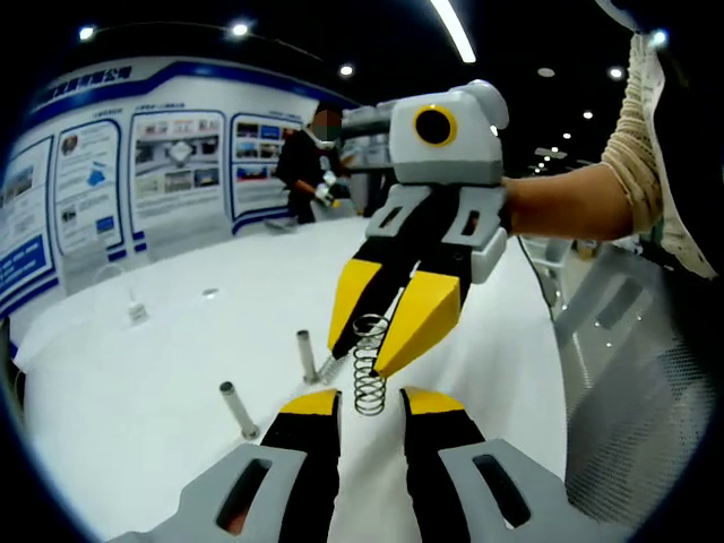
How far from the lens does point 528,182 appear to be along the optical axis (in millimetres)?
171

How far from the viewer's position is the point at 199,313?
337mm

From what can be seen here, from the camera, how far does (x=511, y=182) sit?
0.171 m

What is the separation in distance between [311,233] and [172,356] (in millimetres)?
867

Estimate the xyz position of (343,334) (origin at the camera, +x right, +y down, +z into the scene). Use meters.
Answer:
(-0.009, 0.024, 0.099)

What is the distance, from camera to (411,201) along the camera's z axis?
0.150 m

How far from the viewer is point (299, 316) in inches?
13.59

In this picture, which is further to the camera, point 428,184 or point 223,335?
point 223,335

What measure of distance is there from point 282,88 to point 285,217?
60.97 inches

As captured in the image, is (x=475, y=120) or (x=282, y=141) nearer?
(x=475, y=120)

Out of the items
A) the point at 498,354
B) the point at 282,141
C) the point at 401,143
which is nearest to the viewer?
the point at 401,143

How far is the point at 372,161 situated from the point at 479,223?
9.209 feet

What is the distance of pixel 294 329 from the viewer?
0.311m

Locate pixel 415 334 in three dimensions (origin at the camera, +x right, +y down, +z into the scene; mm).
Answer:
(19, 21, 86)

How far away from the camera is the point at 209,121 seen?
1.468 meters

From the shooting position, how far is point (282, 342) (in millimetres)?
282

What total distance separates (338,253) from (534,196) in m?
0.566

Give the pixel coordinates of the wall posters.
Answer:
(170,158)
